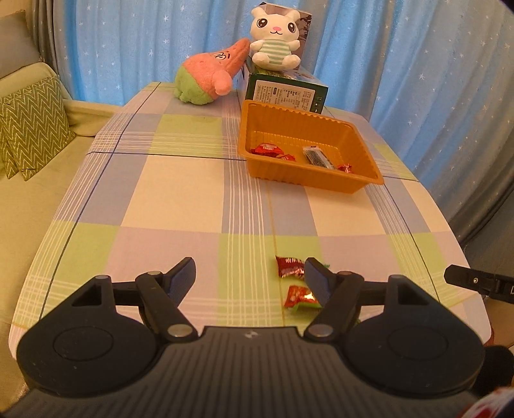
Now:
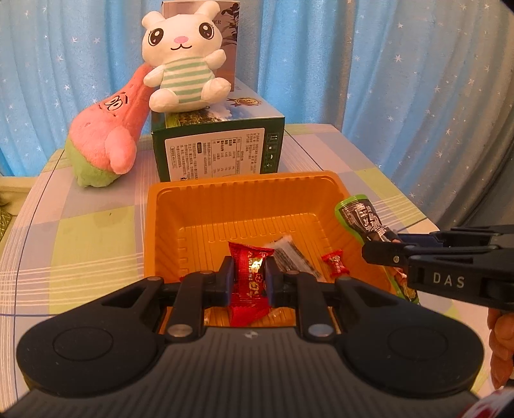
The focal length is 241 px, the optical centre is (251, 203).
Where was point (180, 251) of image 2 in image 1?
[252, 141]
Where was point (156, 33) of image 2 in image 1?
[262, 21]
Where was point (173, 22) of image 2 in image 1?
[273, 17]
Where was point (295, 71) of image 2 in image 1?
[342, 72]
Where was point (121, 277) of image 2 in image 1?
[210, 144]
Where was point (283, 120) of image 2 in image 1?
[326, 88]
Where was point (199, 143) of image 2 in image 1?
[275, 88]
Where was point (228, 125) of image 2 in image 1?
[294, 83]
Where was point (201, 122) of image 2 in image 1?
[280, 76]
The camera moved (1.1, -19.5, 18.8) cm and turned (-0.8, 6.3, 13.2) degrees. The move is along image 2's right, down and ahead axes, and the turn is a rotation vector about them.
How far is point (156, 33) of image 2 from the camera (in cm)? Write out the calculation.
In image 1: (262, 21)
Lens distortion: too large to triangulate
Depth by eye ≈ 25.9 cm
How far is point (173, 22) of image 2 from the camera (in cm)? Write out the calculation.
In image 1: (273, 17)
Lens distortion: too large to triangulate
Depth by eye ≈ 25.8 cm
